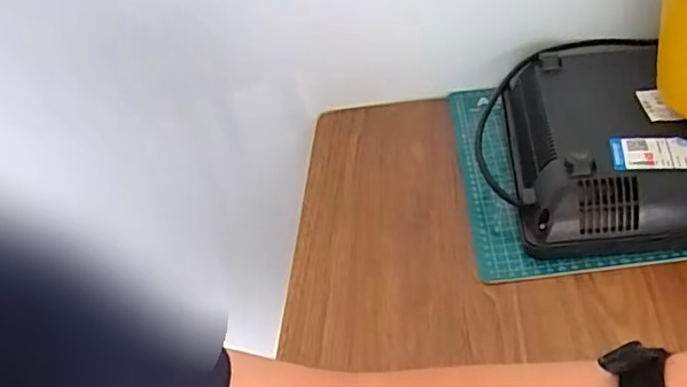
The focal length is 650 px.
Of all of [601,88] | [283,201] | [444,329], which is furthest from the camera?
[283,201]

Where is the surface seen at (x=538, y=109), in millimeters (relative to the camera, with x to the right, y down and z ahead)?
(193, -84, 629)

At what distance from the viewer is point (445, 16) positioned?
2.190 feet

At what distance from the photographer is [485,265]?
513 millimetres

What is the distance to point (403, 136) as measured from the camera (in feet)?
2.285

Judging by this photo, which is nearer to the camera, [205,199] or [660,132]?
[660,132]

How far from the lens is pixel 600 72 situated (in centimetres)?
60.4

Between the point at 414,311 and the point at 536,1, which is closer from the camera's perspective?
the point at 414,311

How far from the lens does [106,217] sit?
0.877 m

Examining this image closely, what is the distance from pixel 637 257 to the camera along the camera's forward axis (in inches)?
18.78

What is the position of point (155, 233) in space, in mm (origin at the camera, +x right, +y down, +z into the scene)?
(-235, 53, 887)

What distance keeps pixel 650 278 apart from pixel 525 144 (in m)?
0.205

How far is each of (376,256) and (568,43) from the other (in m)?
0.335

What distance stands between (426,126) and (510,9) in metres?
0.148

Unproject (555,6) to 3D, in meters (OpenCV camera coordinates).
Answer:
(0.212, -0.188, 0.634)

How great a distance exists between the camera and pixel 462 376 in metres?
0.326

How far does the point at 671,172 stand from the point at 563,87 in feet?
0.555

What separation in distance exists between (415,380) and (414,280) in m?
0.193

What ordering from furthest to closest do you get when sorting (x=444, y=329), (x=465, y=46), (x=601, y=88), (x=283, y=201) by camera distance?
(x=283, y=201)
(x=465, y=46)
(x=601, y=88)
(x=444, y=329)

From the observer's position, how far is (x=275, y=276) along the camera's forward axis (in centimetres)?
88.9

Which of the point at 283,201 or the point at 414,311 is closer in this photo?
the point at 414,311

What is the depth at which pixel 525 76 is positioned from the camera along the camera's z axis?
64.3cm

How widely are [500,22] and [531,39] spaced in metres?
0.044
